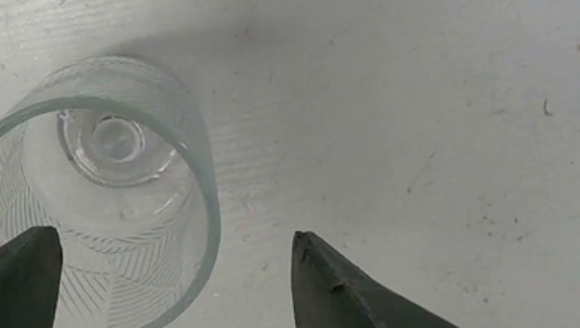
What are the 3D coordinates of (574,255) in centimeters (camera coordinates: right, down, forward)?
(12.7, 4.1, 31.1)

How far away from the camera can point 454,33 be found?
0.891 ft

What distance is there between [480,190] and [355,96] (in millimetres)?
71

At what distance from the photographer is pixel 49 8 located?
24.3cm

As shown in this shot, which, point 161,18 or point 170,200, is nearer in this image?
point 161,18

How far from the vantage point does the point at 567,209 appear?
303 mm

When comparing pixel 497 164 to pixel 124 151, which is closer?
pixel 124 151

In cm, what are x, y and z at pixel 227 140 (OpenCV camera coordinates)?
(-2.7, -1.0, 27.1)

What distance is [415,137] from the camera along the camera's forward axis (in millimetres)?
283

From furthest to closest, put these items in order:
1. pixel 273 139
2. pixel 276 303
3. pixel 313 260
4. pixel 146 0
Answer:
pixel 276 303
pixel 273 139
pixel 146 0
pixel 313 260

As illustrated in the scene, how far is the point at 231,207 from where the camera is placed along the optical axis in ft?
0.915

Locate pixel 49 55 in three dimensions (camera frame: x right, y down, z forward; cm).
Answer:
(-9.7, -4.4, 24.9)

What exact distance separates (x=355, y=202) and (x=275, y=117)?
0.053 metres

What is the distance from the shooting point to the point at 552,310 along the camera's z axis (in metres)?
0.318

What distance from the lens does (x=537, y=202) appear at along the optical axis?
300 millimetres

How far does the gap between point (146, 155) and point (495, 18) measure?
15.2 centimetres

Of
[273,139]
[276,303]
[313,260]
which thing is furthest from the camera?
[276,303]

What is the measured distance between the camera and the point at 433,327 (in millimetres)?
90

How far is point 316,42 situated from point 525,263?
0.141 m

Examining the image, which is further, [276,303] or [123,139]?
[276,303]

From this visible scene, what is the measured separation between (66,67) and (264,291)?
0.432 feet

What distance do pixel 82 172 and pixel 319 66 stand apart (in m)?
0.108

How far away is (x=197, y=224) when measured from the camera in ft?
0.558
